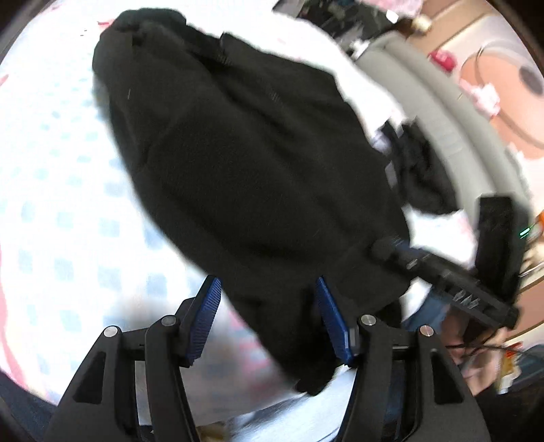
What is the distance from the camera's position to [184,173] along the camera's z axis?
0.144m

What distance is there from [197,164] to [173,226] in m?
0.049

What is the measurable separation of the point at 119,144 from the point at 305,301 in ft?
0.694

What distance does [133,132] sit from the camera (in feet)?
0.453

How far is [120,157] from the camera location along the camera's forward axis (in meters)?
0.145

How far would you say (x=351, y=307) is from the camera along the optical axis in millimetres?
85

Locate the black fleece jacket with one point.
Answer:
[245, 163]

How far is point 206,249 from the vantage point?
150 millimetres

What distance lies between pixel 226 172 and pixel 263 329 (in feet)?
0.399

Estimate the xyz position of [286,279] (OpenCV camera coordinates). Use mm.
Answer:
(14, 41, 163)

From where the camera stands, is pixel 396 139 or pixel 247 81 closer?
pixel 247 81

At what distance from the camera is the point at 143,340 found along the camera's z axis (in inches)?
2.47

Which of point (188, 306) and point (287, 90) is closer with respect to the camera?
point (188, 306)

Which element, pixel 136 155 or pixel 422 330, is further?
pixel 136 155

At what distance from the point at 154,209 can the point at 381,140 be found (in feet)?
1.748

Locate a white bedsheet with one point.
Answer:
[57,203]

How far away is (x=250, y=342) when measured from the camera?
0.144 m

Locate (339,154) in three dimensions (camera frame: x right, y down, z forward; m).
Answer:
(0.095, -0.098, 0.263)

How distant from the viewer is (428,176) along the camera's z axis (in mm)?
386
